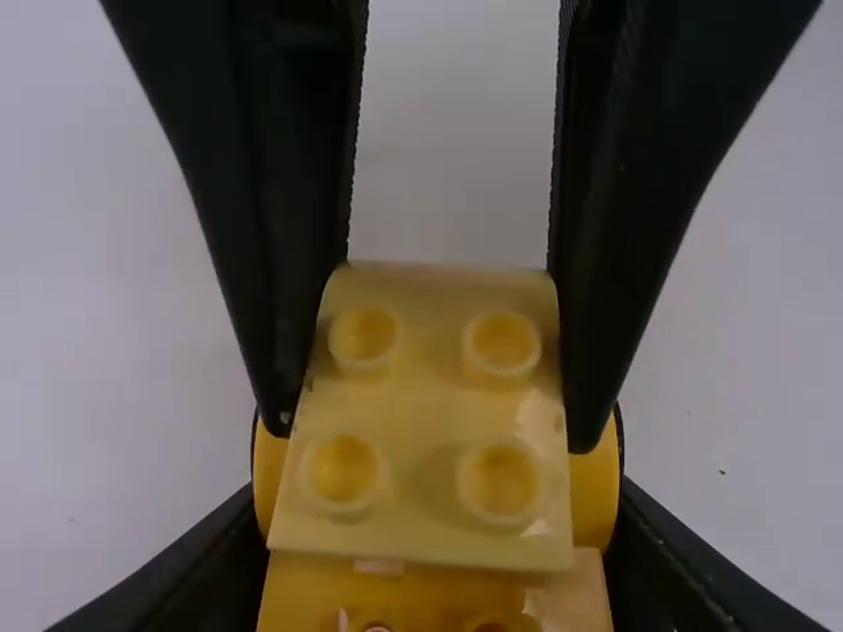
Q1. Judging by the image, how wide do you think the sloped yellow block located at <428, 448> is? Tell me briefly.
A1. The sloped yellow block located at <428, 448> is roughly 1.3 inches across.

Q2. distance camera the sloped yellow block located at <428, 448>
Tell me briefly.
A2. Along the camera's viewing axis, the sloped yellow block located at <428, 448> is 2.4 inches out.

